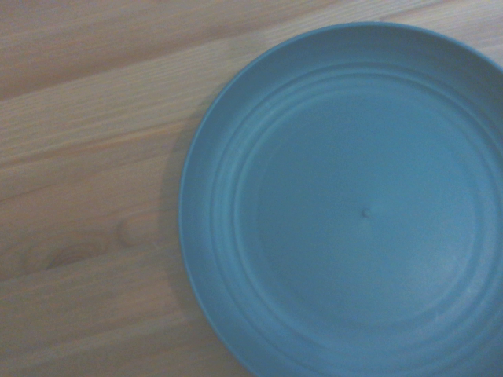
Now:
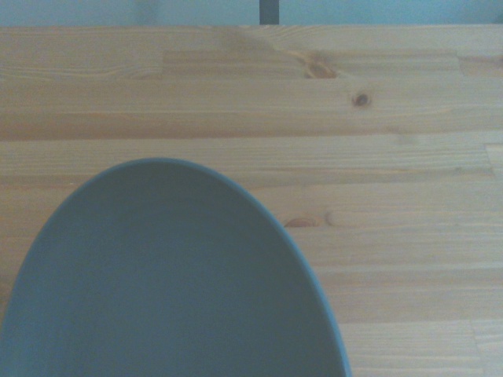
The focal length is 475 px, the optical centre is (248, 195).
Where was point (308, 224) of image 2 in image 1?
[89, 253]
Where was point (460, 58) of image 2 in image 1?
out of view
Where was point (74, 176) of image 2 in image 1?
out of view
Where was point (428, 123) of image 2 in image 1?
[280, 2]
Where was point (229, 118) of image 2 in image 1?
out of view
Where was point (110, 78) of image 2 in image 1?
out of view
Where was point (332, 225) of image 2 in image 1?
[129, 245]
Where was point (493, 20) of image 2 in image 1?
out of view
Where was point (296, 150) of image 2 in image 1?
[54, 114]
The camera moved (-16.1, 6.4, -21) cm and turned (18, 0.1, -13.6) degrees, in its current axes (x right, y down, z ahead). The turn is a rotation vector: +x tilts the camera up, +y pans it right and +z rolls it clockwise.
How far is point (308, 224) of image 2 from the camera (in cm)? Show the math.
Same point in image 1: (89, 253)
Lens distortion: small
Corrected for the turn = (89, 253) rotated by (-18, -0.1, 13.6) degrees = (47, 370)
Parallax in x = 47 - 308 = -261 px
Pixels from centre = 47 - 248 = -201 px
Depth = (focal length * move right - pixels from centre * move ahead) / parallax = (475 * (-16.1) - (-201) * (-21)) / (-261) = (-7647.5 - 4221) / (-261) = -11868.5 / (-261) = 45.5 cm
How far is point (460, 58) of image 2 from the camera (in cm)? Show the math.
Same point in image 1: out of view, so can't triangulate
Depth by eye ≈ 57.4 cm
